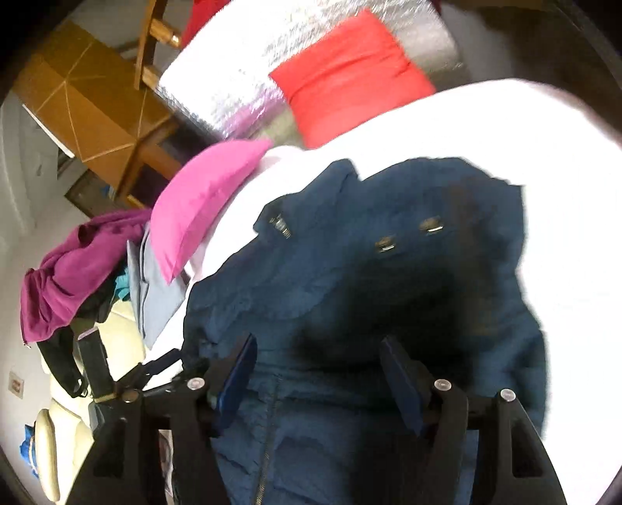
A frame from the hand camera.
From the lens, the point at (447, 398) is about 6 cm away.
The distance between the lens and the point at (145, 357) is 63 cm.
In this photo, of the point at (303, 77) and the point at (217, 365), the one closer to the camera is the point at (217, 365).
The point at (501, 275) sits 11 cm from the camera.
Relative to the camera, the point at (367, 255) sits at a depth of 18 cm.
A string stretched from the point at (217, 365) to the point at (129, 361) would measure 82 cm.
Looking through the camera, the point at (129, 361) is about 59 cm away.
